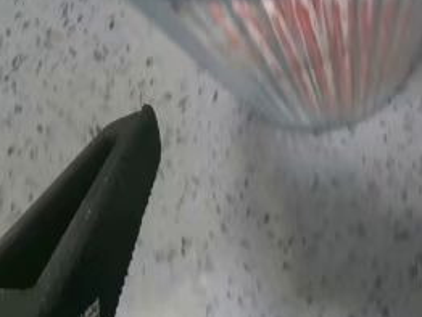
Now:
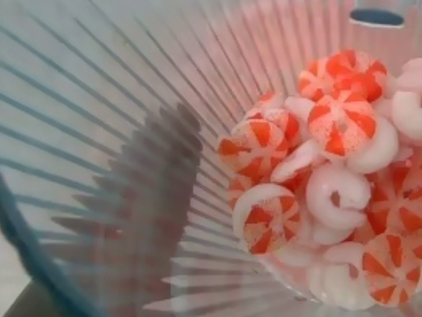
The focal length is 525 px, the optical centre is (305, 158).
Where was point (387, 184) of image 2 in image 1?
out of view
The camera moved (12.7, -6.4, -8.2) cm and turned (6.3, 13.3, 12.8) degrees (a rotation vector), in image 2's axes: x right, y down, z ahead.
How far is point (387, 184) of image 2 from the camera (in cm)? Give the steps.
In image 1: out of view, so can't triangulate
Depth ~ 13.0 cm
